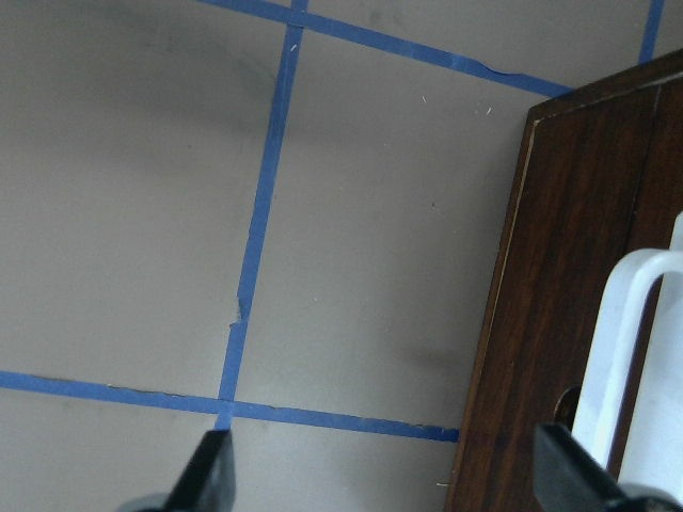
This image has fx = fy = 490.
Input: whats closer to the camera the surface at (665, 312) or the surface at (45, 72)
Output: the surface at (665, 312)
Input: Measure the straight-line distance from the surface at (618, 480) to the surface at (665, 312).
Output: 2.7 inches
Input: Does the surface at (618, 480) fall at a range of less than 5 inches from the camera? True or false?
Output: false
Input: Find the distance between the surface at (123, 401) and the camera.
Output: 11.9 inches
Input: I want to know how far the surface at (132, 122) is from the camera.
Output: 11.4 inches
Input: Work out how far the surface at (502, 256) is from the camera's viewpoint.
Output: 12.9 inches
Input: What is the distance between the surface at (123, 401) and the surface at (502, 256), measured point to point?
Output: 10.1 inches
